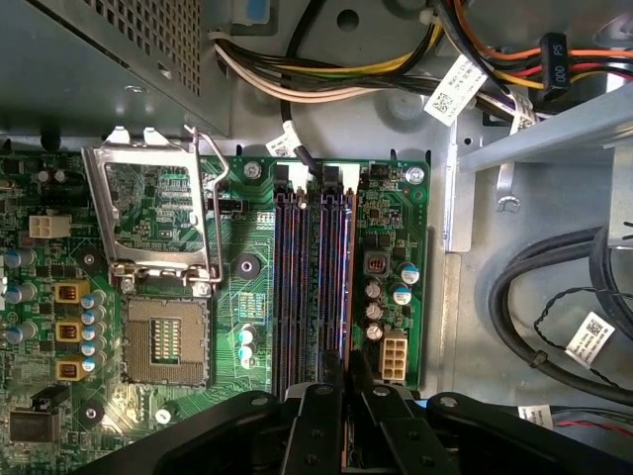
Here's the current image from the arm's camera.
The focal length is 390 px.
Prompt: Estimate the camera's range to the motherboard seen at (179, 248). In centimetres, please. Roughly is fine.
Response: Close to 18 centimetres.

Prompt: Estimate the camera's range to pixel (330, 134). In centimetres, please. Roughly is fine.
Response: Close to 18 centimetres.

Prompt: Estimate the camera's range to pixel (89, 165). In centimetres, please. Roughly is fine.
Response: Close to 15 centimetres.

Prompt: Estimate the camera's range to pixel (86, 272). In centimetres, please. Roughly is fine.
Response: Close to 18 centimetres.

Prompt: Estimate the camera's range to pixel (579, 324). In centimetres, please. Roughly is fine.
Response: Close to 19 centimetres.

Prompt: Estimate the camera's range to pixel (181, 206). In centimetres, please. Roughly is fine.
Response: Close to 18 centimetres.

